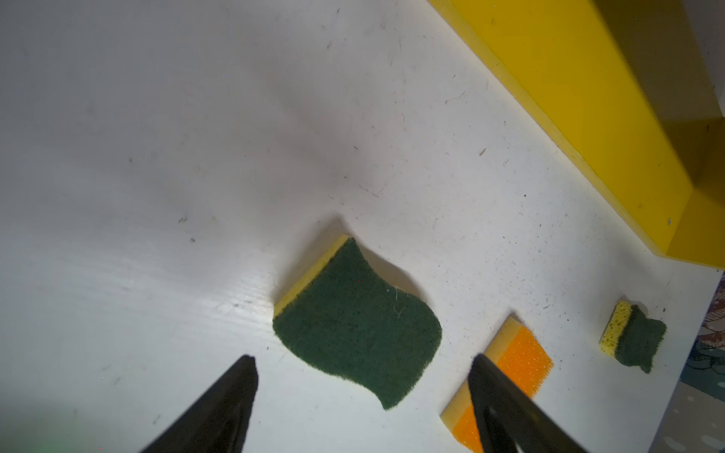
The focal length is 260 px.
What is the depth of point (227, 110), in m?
0.135
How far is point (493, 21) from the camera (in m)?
0.179
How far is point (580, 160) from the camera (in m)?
0.247
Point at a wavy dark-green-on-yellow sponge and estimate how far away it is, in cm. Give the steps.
Location: (361, 329)
Edge pixels: (322, 370), (396, 288)
Size in the image = √((396 - 322)² + (370 - 288)²) = 110 px
Real size ≈ 6.6 cm
Distance = focal length · real size / size in the image = 260 · 6.6 / 110 = 15.6 cm
